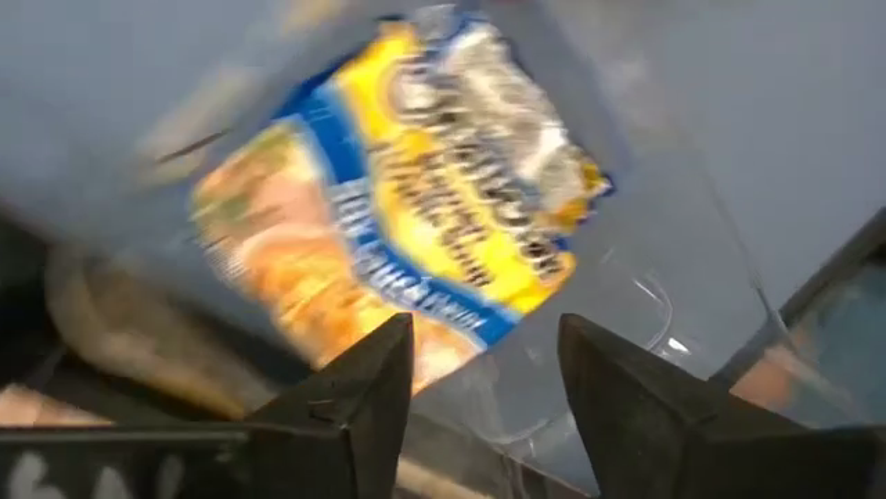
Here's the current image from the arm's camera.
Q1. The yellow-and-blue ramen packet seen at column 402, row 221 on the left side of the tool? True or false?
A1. True.

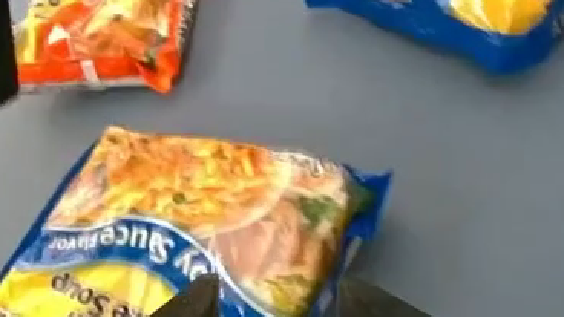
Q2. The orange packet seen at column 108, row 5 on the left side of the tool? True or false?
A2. True.

